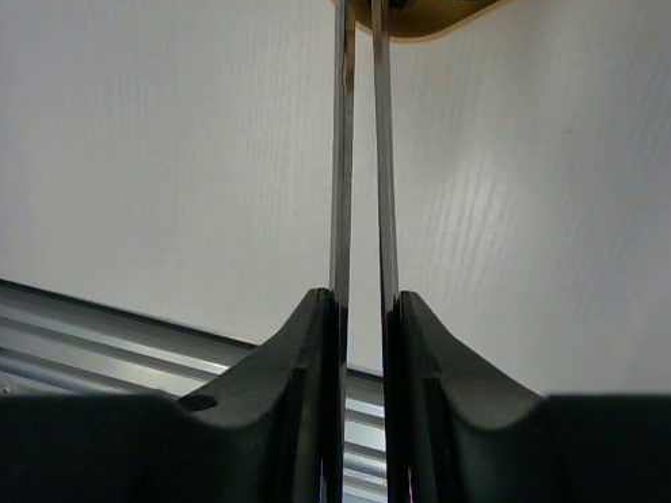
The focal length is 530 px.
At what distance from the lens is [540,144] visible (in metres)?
0.257

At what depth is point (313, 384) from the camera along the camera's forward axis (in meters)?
0.103

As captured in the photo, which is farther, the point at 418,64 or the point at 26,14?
the point at 26,14

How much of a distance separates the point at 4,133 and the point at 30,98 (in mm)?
34

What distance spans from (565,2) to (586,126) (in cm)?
5.9

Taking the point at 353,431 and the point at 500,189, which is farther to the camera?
the point at 353,431

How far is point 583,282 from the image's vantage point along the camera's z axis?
0.926 ft

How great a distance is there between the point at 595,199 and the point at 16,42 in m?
0.332

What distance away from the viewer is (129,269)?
14.15 inches

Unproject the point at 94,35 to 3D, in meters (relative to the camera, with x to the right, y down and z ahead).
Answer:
(-0.132, -0.118, 0.294)

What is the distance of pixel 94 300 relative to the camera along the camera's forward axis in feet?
1.244

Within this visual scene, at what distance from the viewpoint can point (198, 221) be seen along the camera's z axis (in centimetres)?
32.9

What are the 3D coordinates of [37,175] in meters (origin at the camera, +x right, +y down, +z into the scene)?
(-0.188, -0.048, 0.345)

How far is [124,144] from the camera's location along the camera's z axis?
12.57 inches

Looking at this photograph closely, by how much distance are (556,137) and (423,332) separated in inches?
7.35

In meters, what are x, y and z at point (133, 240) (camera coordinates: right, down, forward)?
(-0.129, -0.007, 0.348)

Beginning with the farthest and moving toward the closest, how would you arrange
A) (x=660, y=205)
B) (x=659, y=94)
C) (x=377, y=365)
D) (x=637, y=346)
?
1. (x=377, y=365)
2. (x=637, y=346)
3. (x=660, y=205)
4. (x=659, y=94)

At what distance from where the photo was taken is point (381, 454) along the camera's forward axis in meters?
0.372

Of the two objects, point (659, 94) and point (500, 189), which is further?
point (500, 189)

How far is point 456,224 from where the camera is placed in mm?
287

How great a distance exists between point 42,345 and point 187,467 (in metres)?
0.422

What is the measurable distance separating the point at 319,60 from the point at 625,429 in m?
0.261

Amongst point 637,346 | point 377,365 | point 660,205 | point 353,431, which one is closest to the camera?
point 660,205
